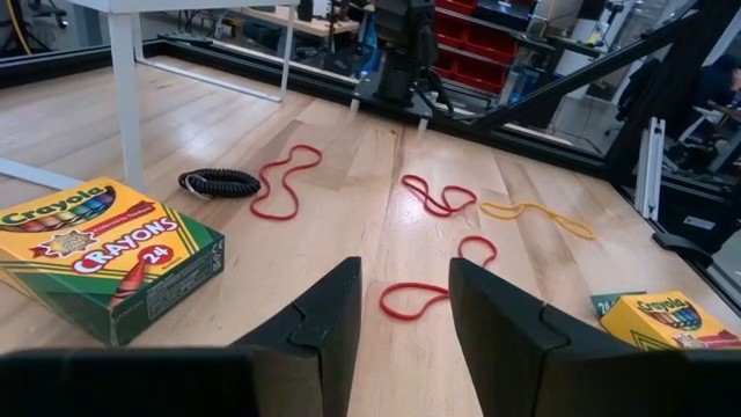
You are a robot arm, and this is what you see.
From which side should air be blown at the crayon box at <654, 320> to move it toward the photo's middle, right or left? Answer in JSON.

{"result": "right"}

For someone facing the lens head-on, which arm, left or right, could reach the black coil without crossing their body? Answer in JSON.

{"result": "right"}

